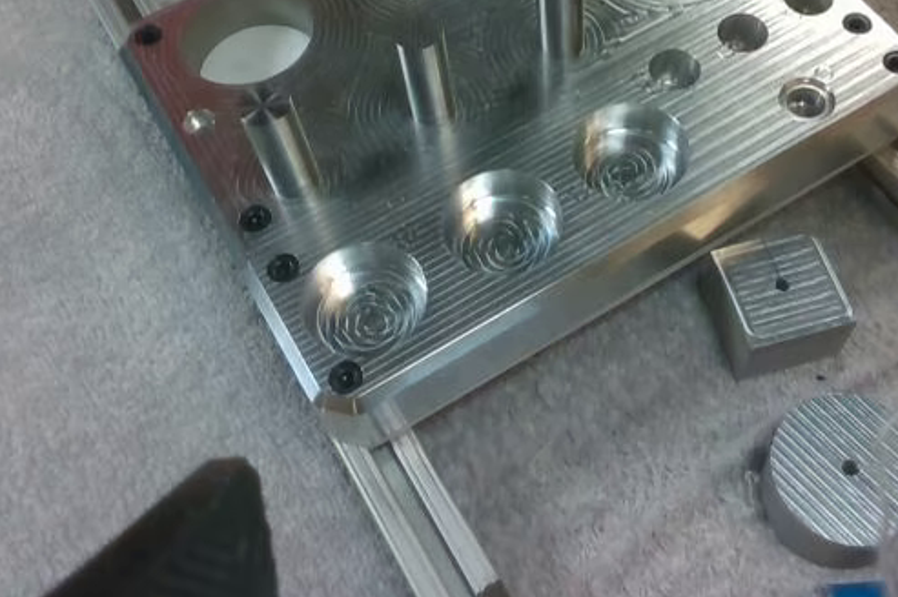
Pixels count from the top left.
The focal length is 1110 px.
Q: How far off is the round ribbed aluminium disc near column 838, row 470 from the cylinder near column 272, row 128?
A: 20.8 cm
Q: How far away from the viewer does the round ribbed aluminium disc sit?
A: 35.2 cm
Q: How wide should I open the fingers to get around the cylinder near column 272, row 128?
A: 1.6 cm
Q: Grasp planning: width of the small square aluminium block?
A: 4.4 cm
Q: What distance is the small square aluminium block from the camera at?
A: 38.5 cm
